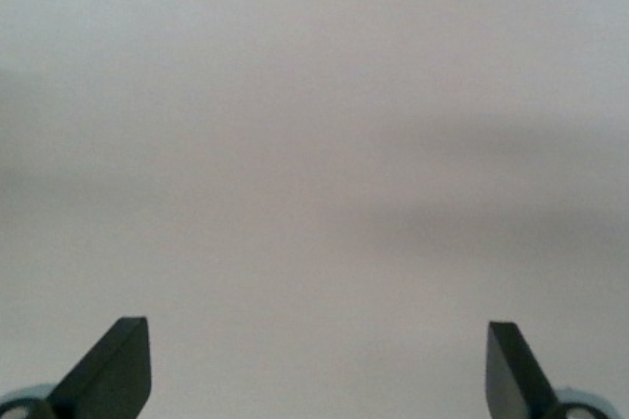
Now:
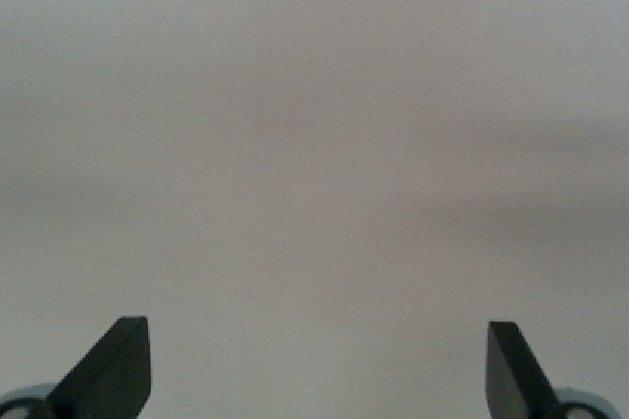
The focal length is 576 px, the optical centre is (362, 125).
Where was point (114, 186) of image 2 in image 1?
[226, 278]
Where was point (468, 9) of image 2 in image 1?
[620, 101]
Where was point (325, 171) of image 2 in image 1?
[455, 268]
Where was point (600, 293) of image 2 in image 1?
out of view
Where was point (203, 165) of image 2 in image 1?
[325, 258]
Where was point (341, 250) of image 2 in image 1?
[466, 351]
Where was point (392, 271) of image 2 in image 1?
hidden
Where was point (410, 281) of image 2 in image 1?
hidden
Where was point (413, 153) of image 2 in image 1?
[550, 251]
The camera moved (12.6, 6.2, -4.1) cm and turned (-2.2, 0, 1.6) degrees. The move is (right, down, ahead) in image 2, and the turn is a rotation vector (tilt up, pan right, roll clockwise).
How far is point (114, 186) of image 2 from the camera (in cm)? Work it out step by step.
In image 1: (226, 278)
Lens distortion: small
Corrected for the turn = (226, 278) rotated by (2.2, 0, -1.6) degrees = (231, 258)
Disparity in x = 231 - 114 = 117 px
Pixels from centre = 231 - 362 = -131 px
Depth = (focal length * move right - pixels from centre * move ahead) / disparity = (576 * 12.6 - (-131) * (-4.1)) / 117 = (7257.6 - 537.1) / 117 = 6720.5 / 117 = 57.4 cm
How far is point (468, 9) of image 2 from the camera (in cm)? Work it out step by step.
In image 1: (620, 101)
Lens distortion: small
Corrected for the turn = (620, 101) rotated by (2.2, 0, -1.6) degrees = (620, 72)
Disparity in x = 620 - 468 = 152 px
Pixels from centre = 620 - 362 = 258 px
Depth = (focal length * move right - pixels from centre * move ahead) / disparity = (576 * 12.6 - 258 * (-4.1)) / 152 = (7257.6 - (-1057.8)) / 152 = 8315.4 / 152 = 54.7 cm
